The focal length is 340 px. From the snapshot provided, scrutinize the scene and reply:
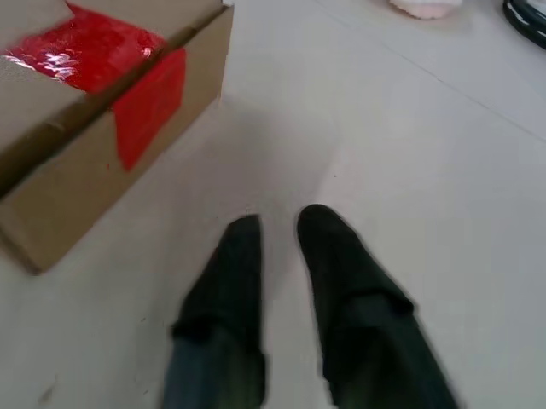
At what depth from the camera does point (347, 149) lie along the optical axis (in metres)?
0.197

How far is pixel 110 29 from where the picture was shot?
0.398 feet

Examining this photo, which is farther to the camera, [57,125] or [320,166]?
[320,166]

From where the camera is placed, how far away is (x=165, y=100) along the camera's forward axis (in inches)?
5.36

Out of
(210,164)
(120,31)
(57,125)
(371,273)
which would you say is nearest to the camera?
(371,273)

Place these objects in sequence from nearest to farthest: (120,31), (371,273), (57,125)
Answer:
(371,273)
(57,125)
(120,31)

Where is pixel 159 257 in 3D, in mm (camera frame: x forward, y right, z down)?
(138, -44, 24)

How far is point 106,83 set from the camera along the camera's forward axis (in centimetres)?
10.4

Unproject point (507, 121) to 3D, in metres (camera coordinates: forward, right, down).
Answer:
(0.245, 0.175, -0.058)

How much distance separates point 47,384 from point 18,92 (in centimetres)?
9.4

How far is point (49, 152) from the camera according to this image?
92 millimetres

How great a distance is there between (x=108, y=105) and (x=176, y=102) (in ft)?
0.144

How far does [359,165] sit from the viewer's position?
0.193 meters

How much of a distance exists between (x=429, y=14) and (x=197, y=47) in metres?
0.277

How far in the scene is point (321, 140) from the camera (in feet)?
0.649

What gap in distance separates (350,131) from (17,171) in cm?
17.0

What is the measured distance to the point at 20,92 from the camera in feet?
0.320

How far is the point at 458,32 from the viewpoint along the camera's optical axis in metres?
0.317

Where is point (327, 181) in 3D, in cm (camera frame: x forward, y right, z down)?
(18.1, 3.2, -1.0)

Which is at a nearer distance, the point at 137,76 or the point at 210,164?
the point at 137,76

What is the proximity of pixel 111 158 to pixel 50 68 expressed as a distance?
1.31 inches

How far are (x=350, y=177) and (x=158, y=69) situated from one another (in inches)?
4.41

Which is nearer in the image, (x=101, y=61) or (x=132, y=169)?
(x=101, y=61)
